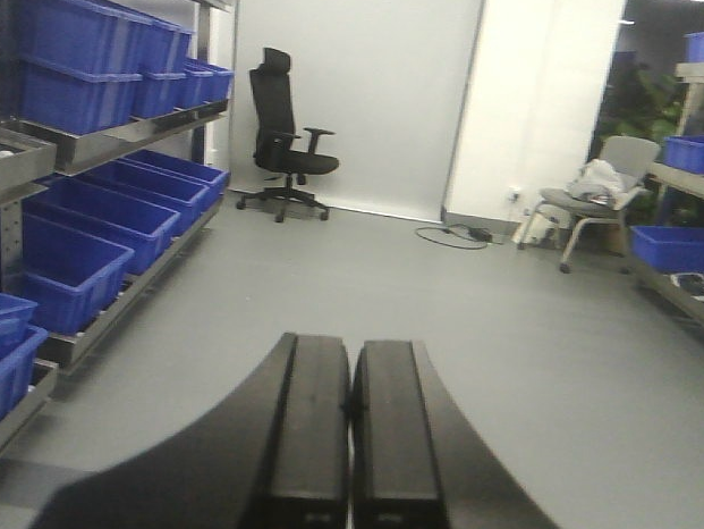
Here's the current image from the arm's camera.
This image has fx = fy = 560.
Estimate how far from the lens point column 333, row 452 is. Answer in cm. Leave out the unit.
8.5

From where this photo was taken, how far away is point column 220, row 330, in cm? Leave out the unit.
213.9

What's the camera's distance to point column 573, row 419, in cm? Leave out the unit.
195.8

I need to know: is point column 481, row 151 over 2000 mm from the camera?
yes

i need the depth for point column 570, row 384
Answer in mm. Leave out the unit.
2207

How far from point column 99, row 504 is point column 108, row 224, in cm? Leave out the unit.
192.6

